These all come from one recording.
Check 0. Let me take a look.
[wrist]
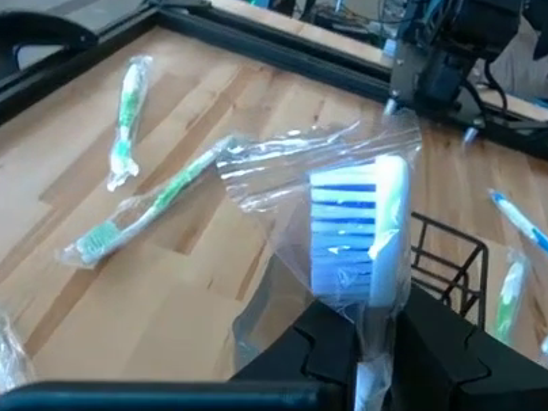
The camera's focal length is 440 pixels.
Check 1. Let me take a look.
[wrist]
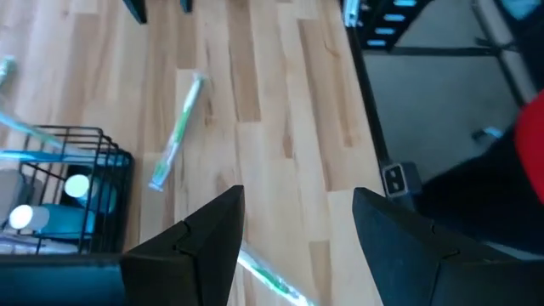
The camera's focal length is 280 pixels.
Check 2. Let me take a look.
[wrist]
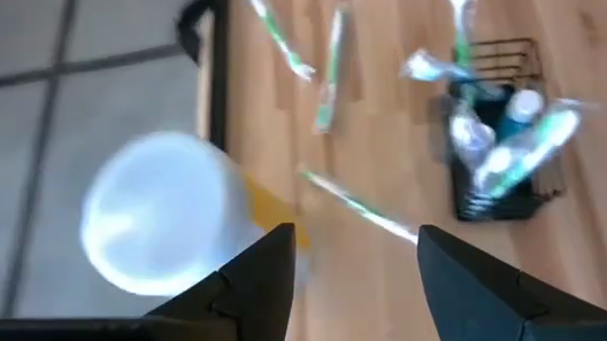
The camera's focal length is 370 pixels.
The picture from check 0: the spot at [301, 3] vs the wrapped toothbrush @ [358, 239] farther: the spot at [301, 3]
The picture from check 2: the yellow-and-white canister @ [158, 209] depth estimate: 25 cm
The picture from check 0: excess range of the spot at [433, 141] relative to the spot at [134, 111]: 9 cm
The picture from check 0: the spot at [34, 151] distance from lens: 36 cm
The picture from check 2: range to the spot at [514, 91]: 40 cm
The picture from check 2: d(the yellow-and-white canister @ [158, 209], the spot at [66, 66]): 217 cm
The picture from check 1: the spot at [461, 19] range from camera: 192 cm
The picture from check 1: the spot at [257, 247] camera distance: 37 cm
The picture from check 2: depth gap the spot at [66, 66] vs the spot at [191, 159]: 176 cm
